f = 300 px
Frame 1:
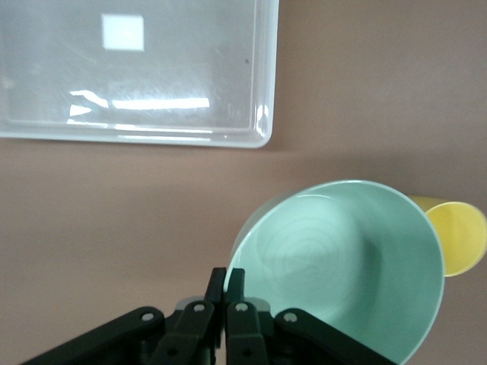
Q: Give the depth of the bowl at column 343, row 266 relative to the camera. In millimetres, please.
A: 198
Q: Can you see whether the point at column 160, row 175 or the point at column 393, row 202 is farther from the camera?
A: point at column 160, row 175
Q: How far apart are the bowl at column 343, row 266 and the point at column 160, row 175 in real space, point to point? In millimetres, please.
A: 236
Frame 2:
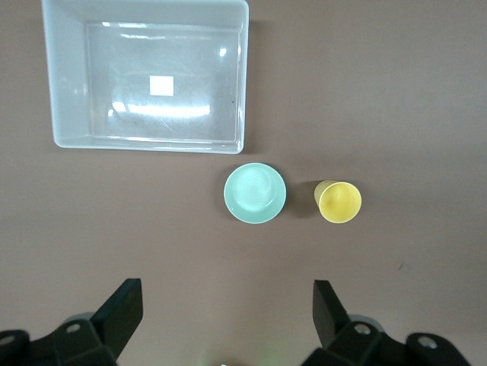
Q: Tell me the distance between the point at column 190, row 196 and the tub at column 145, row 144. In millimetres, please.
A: 136
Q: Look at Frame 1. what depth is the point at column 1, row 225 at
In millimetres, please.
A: 360
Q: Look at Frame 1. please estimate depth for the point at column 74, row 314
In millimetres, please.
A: 381
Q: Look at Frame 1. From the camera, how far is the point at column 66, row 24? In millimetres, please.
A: 323
